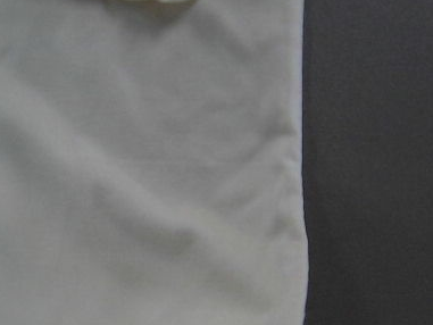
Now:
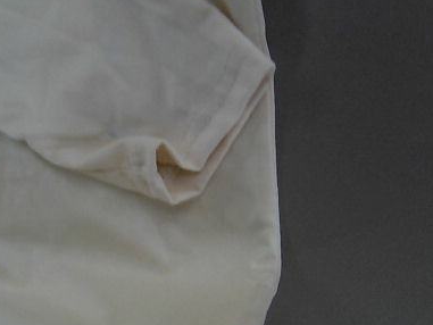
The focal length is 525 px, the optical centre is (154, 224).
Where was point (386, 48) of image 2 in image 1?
out of view
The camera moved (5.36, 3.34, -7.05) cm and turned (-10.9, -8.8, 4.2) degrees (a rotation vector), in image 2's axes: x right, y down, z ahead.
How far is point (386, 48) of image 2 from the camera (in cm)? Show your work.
Same point in image 1: out of view, so can't triangulate
Estimated depth ≈ 21.5 cm
